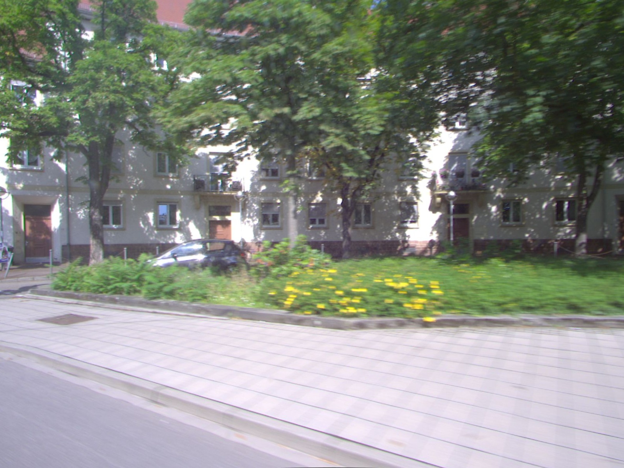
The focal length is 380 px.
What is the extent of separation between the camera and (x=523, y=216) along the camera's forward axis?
2321 centimetres

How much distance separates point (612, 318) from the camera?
16.7ft

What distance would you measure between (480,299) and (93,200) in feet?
61.1

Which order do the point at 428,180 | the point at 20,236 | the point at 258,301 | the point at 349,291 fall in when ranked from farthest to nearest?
1. the point at 428,180
2. the point at 20,236
3. the point at 258,301
4. the point at 349,291

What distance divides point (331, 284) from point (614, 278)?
476cm

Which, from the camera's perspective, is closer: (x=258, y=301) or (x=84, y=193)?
(x=258, y=301)

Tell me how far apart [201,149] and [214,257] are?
246 inches

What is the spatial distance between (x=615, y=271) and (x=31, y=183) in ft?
81.8

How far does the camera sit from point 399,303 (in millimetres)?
5640

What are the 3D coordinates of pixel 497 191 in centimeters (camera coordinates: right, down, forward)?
(1166, -256, 2366)

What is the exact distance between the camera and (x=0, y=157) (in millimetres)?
20210

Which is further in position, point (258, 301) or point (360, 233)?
point (360, 233)

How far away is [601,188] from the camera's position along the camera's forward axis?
21623 millimetres

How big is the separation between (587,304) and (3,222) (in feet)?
73.4

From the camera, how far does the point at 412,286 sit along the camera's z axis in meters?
5.84

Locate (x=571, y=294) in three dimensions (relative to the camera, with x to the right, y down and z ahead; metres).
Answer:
(3.75, 0.84, 5.37)

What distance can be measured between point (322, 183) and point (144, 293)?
17.6m

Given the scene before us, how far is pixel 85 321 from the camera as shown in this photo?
23.7 feet

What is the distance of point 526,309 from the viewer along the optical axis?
217 inches

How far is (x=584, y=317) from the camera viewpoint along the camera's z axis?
204 inches

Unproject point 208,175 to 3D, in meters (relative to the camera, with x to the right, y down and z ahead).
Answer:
(-6.32, -3.43, 23.81)

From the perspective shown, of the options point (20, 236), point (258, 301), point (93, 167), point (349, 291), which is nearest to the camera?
point (349, 291)

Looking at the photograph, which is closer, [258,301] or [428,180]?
[258,301]
